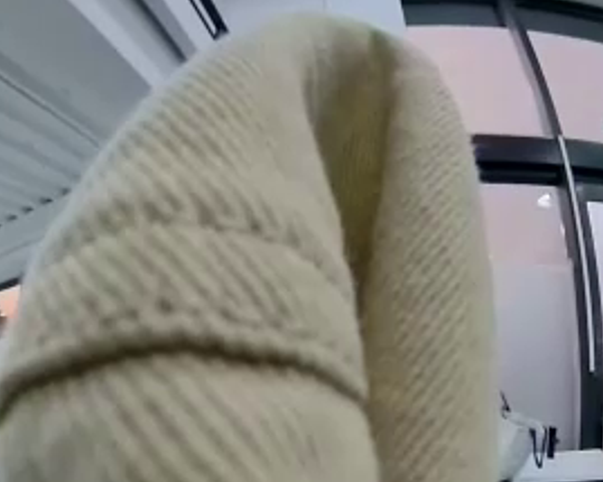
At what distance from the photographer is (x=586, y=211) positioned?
1.783 m

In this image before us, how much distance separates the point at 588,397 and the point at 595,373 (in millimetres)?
149

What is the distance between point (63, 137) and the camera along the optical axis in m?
1.882

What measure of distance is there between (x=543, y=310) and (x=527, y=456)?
0.969 meters

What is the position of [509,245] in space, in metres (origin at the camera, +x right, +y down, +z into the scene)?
(1.232, -0.045, 1.882)

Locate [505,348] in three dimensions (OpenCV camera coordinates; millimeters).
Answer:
(1158, 535, 1656)

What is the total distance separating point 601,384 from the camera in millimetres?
1390

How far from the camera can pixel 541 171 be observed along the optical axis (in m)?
1.948

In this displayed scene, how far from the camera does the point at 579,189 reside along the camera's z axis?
1844 mm

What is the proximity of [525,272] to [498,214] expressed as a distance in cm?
39.6

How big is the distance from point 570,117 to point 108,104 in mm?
2662

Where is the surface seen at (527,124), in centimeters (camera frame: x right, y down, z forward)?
(145.4, -88.2, 211.3)

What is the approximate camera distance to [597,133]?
194.8 cm

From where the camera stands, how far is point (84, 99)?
166.4 cm

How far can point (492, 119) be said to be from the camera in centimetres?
218.5

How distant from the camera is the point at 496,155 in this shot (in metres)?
2.005
